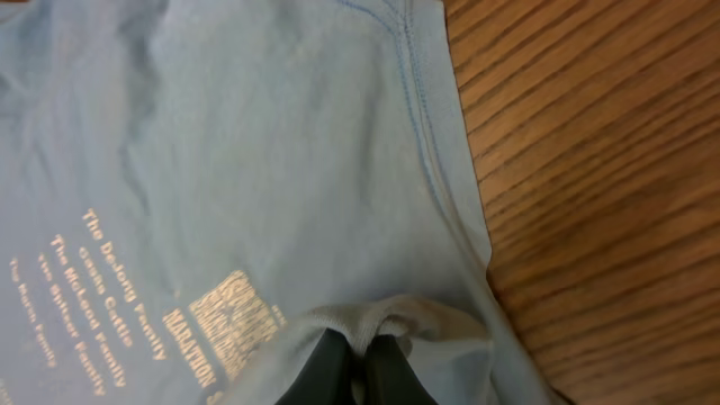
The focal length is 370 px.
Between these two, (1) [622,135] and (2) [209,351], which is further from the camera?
(2) [209,351]

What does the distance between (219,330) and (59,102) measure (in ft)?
0.659

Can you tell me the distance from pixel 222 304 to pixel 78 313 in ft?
0.401

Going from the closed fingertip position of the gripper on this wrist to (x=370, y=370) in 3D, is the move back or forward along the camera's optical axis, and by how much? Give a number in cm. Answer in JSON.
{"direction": "back", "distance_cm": 2.8}

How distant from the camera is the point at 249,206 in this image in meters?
0.204

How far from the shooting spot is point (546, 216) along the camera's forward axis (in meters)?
0.155

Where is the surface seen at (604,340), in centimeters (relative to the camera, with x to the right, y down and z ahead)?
(10.1, 5.7, 14.7)

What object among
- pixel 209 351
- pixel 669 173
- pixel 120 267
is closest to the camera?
pixel 669 173

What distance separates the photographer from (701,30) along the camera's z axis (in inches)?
5.42

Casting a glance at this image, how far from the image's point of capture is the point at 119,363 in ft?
0.774

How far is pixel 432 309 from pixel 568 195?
7.6cm

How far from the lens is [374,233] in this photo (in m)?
0.180

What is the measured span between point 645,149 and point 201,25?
0.769 ft

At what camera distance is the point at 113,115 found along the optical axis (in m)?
0.239

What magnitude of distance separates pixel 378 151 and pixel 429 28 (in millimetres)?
62

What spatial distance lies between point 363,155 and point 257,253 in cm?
8.1

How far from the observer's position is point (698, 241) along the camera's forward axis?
0.453 feet

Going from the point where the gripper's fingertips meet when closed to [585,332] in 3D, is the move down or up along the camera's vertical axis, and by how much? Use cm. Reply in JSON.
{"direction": "down", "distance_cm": 2.0}

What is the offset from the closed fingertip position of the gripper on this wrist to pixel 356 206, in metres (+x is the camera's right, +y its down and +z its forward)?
(0.000, -0.032, 0.088)

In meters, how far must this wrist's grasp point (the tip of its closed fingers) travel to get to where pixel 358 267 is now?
0.088

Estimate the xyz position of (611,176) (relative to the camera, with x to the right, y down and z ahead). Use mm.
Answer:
(104, -10, 147)

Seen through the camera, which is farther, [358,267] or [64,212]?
[64,212]

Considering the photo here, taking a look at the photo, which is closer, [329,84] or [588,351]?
[588,351]

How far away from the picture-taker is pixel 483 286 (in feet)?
0.532

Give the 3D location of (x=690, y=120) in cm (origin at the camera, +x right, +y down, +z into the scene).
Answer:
(12.8, -3.1, 13.9)

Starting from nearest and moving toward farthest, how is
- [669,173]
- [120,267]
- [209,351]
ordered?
1. [669,173]
2. [209,351]
3. [120,267]

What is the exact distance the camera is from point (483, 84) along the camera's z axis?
163mm
